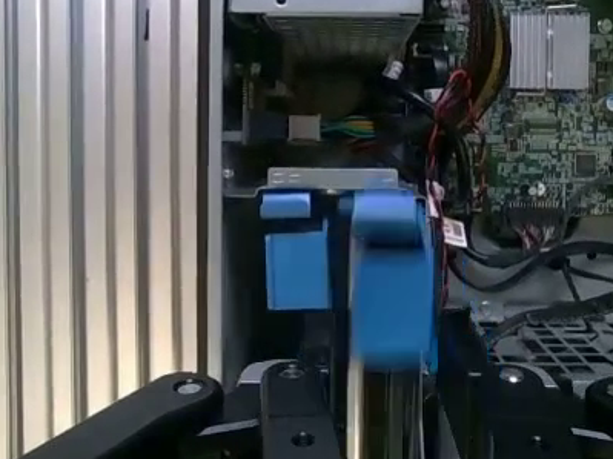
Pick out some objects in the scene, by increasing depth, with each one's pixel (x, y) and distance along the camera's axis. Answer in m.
1. red wire: [458, 80]; 0.280 m
2. silver heatsink: [550, 51]; 0.332 m
3. black cable: [524, 267]; 0.342 m

